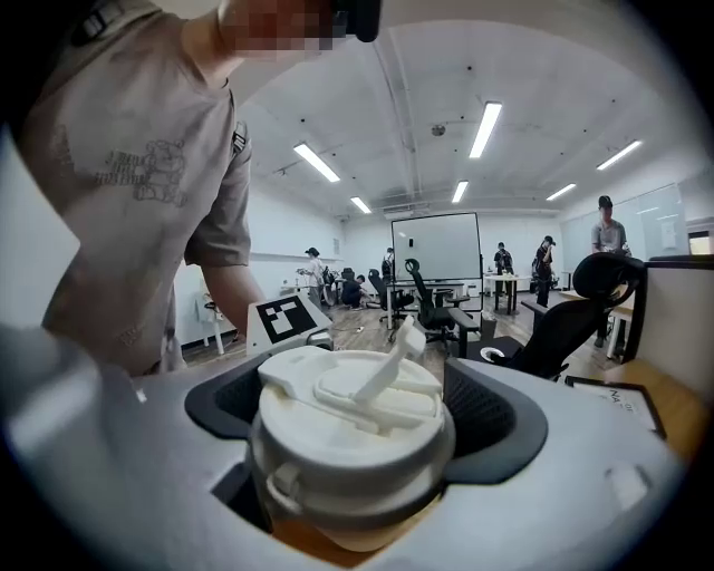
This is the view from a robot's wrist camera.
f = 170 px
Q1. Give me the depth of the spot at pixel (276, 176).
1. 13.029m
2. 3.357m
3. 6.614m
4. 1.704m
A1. 2.

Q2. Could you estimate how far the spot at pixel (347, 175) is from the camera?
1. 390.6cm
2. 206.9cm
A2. 1.

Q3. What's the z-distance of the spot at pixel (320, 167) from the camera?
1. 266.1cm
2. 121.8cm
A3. 1.

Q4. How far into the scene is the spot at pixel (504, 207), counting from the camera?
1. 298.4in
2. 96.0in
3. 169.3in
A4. 3.

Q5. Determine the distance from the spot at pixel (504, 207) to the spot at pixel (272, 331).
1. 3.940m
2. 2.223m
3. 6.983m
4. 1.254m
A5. 3.

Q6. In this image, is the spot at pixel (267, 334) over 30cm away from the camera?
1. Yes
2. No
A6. 2.

